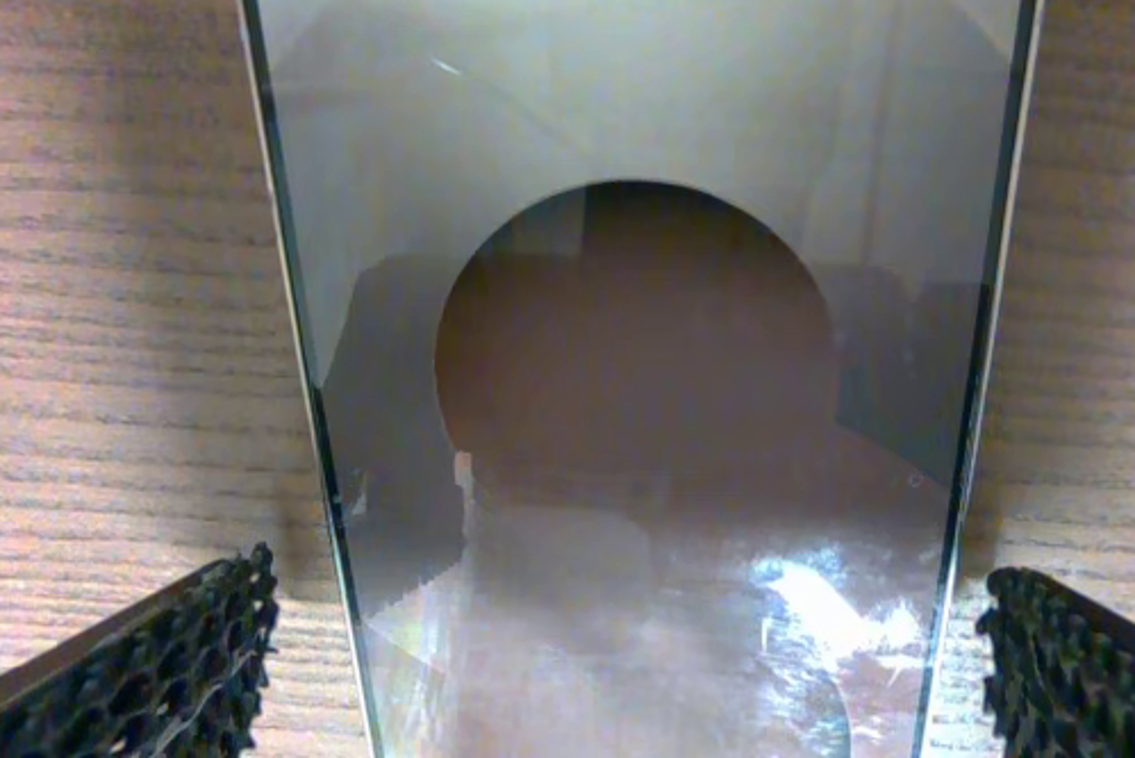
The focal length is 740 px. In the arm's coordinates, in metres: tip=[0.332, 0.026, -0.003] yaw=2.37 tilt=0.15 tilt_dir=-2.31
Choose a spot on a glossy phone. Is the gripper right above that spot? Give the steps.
Glossy phone: pixel (640, 281)
Where the gripper would land: (637, 591)
Gap right in the picture ≈ 0.000 m
Gap up in the picture ≈ 0.043 m
Picture right, in the arm's axes = (cos(yaw), sin(yaw)) = (cos(2.37), sin(2.37)) = (-0.717, 0.697)
Picture up, in the arm's axes = (-sin(yaw), cos(yaw)) = (-0.697, -0.717)
Move = gap right × picture right + gap up × picture up = 0.000 × (-0.717, 0.697) + 0.043 × (-0.697, -0.717) = (-0.030, -0.031) m
New position = tip + move = (0.332, 0.026) + (-0.030, -0.031) = (0.302, -0.005) m
Length of the move = √((-0.030)² + (-0.031)²) = 0.043 m
Lined up (within 0.02 m)? 0.043 ≥ 0.02, so no
